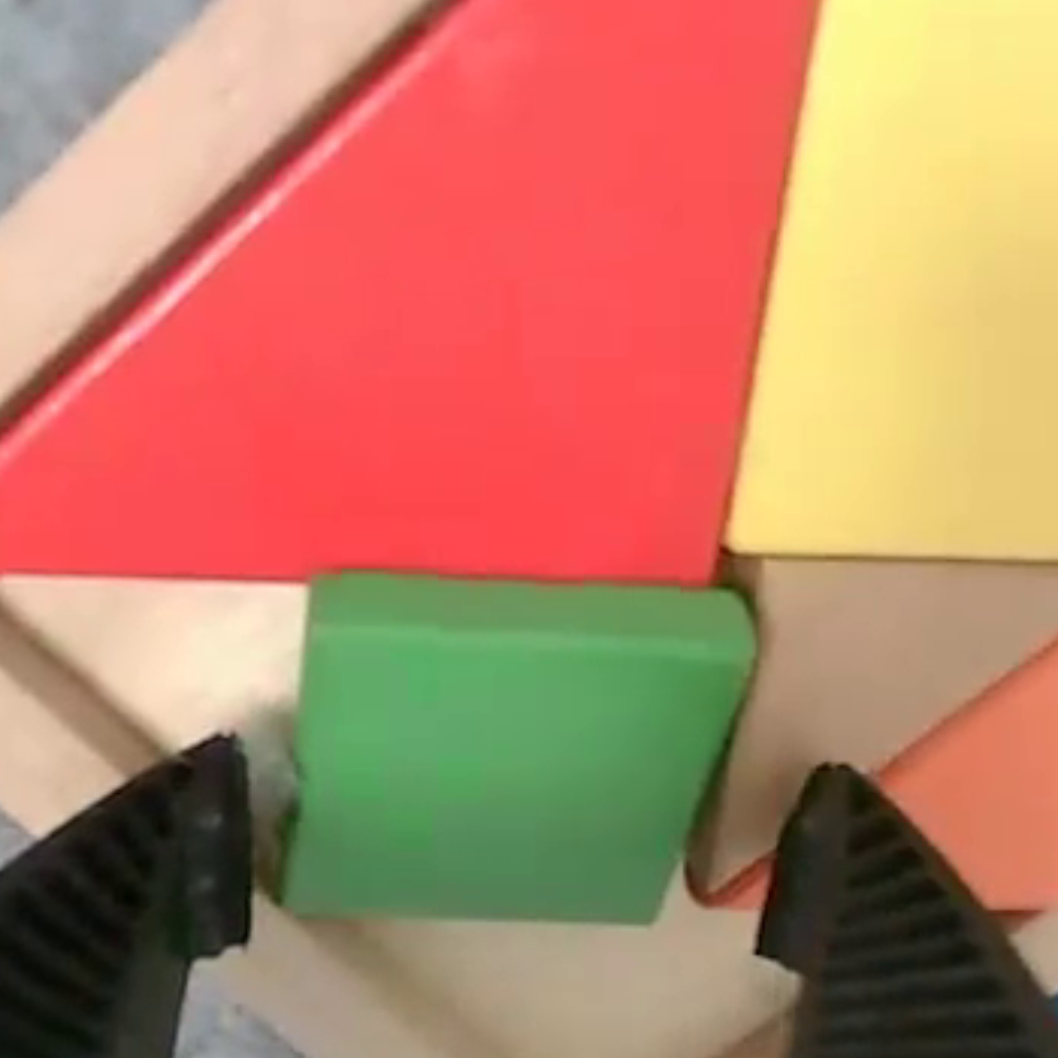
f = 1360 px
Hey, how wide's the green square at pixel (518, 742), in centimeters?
~3.8 centimeters

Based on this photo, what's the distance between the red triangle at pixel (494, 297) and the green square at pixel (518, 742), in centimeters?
~3.8 centimeters

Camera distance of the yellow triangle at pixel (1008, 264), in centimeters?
~10.8 centimeters

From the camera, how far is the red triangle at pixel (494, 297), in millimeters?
~107 millimeters

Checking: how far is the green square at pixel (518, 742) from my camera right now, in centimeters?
~11.7 centimeters

